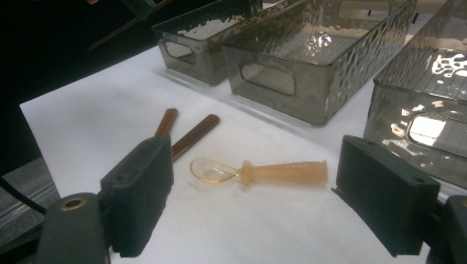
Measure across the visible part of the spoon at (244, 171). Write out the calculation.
Actual size ≈ 13.5 cm
Endpoints: (192, 170), (326, 174)
Apparent size = sqrt((326 - 192)^2 + (174 - 170)^2) = 134 px
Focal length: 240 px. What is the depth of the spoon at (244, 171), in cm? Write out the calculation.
Depth = focal length * actual size / apparent size = 240 * 13.5 / 134 = 24.2 cm
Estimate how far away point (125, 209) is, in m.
0.06
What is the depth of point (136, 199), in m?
0.06
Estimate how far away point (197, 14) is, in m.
0.47
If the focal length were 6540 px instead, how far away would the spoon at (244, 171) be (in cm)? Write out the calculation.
Depth = focal length * actual size / apparent size = 6540 * 13.5 / 134 = 658.9 cm
